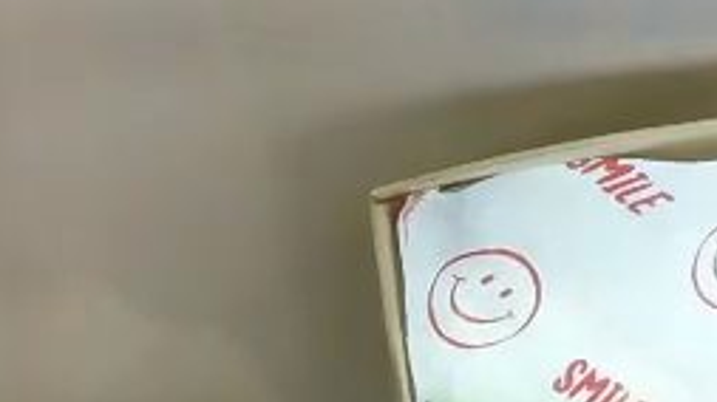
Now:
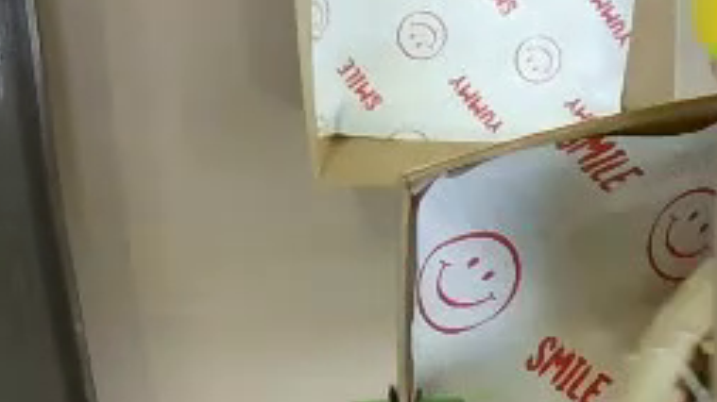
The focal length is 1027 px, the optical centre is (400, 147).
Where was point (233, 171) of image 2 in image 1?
out of view
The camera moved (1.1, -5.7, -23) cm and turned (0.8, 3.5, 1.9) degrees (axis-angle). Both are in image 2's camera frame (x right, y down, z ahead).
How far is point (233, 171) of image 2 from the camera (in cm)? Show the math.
Same point in image 1: out of view, so can't triangulate
Estimated depth ≈ 37.7 cm
